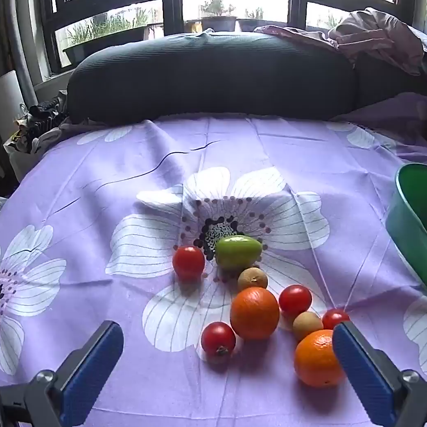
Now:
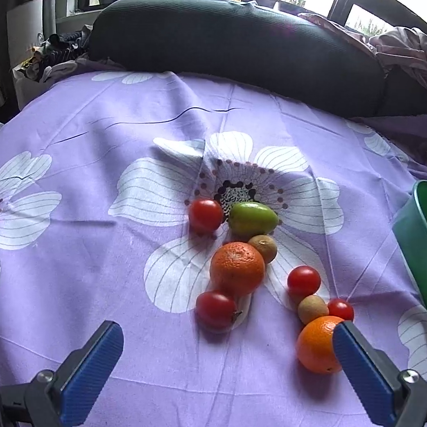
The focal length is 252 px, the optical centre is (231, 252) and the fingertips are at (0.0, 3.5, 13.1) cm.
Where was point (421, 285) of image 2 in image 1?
[422, 274]
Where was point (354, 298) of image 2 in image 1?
[352, 305]
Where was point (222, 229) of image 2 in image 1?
[212, 265]
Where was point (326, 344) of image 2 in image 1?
[321, 358]
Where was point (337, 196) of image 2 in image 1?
[319, 207]
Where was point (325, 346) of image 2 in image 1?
[319, 360]
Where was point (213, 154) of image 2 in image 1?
[192, 196]
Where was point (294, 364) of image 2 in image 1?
[295, 382]
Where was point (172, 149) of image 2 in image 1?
[153, 200]
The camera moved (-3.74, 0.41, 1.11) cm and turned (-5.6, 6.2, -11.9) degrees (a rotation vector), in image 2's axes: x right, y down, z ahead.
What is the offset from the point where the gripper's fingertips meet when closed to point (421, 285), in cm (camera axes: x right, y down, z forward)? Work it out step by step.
In image 1: (422, 274)
Lens distortion: too large to triangulate
Depth by eye ≈ 20.0 cm
Right of the camera ≈ 19.4 cm
Down from the camera ≈ 3.4 cm
From the fingertips = (right, down, depth) - fingertips = (19.4, 3.4, 20.0) - (0.0, 3.5, 13.1) = (19.4, -0.1, 6.9) cm
Is that point where the fingertips would close? no
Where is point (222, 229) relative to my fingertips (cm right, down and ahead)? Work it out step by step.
In image 1: (212, 265)
Lens distortion: small
Corrected for the turn = (212, 265) rotated by (5.6, -6.2, 11.9) degrees = (185, 233)
Disparity in x = 185 - 222 = -37 px
Pixels from centre = 185 - 231 = -46 px
Depth = (focal length × move right - pixels from centre × move ahead) / disparity = (252 × (-3.74) - (-46) × 1.11) / (-37) = (-942.48 - (-51.06)) / (-37) = -891.42 / (-37) = 24.1 cm
Right of the camera = (x - centre x) × depth / focal length = (222 - 231) × 24.1 / 252 = -0.9 cm
Down from the camera = (y - centre y) × depth / focal length = (229 - 252) × 24.1 / 252 = -2.2 cm
From the fingertips = (right, down, depth) - fingertips = (-0.9, -2.2, 24.1) - (0.0, 3.5, 13.1) = (-0.9, -5.7, 11.0) cm
Is that point where the fingertips would close? no
